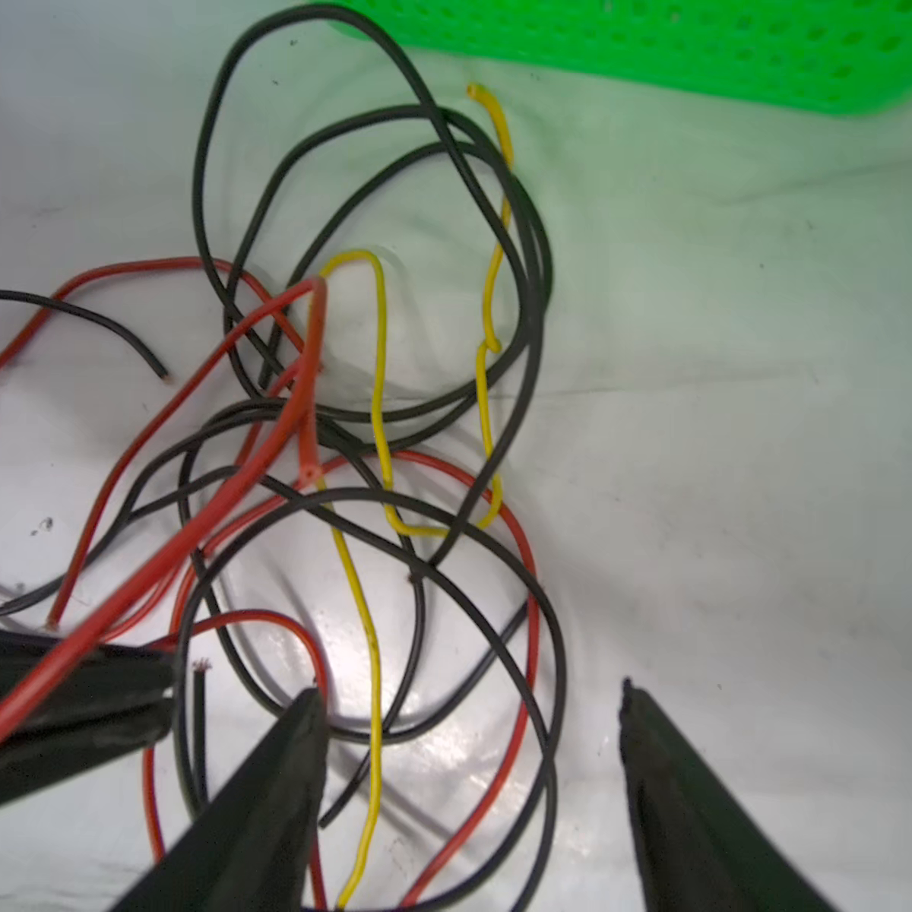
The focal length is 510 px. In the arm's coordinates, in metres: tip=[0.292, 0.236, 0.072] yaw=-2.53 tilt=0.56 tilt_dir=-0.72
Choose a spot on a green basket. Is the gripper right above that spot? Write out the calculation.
Green basket: pixel (819, 55)
Spot straight below the gripper: (501, 643)
Error right in the image ~ 0.076 m
Error up in the image ~ 0.133 m
Image right, in the arm's axes = (cos(yaw), sin(yaw)) = (cos(-2.53), sin(-2.53)) = (-0.819, -0.574)
Image up, in the arm's axes = (-sin(yaw), cos(yaw)) = (0.574, -0.819)
Move = error right * image right + error up * image up = 0.076 * (-0.819, -0.574) + 0.133 * (0.574, -0.819) = (0.014, -0.153) m
New position = tip + move = (0.292, 0.236) + (0.014, -0.153) = (0.306, 0.083) m
Distance to move = sqrt(0.014**2 + (-0.153)**2) = 0.154 m
Lined up (within 0.02 m)? 0.154 >= 0.02, so no
